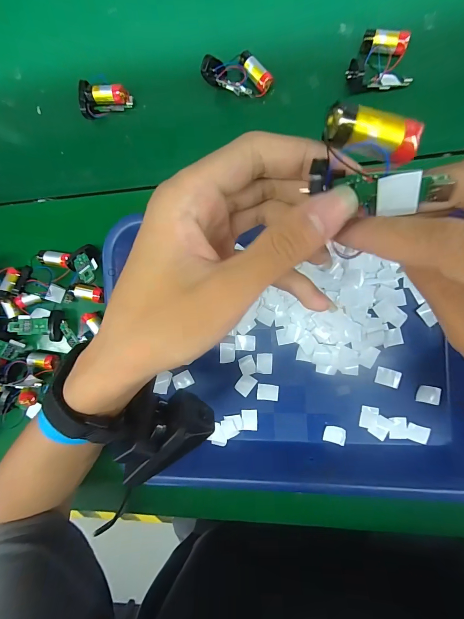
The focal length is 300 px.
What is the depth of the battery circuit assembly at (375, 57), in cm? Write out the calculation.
Edge pixels: (345, 78), (412, 78)
Real span ≈ 6.0 cm
Span in the image = 412 - 345 = 67 px
Depth = focal length × real span / span in the image = 300 × 6.0 / 67 = 26.9 cm
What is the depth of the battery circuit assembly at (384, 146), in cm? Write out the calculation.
Edge pixels: (308, 184), (453, 183)
Real span ≈ 5.9 cm
Span in the image = √((453 - 308)² + (184 - 183)²) = 145 px
Depth = focal length × real span / span in the image = 300 × 5.9 / 145 = 12.2 cm
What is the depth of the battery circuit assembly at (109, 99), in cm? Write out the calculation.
Edge pixels: (78, 99), (134, 99)
Real span ≈ 5.7 cm
Span in the image = 134 - 78 = 56 px
Depth = focal length × real span / span in the image = 300 × 5.7 / 56 = 30.5 cm
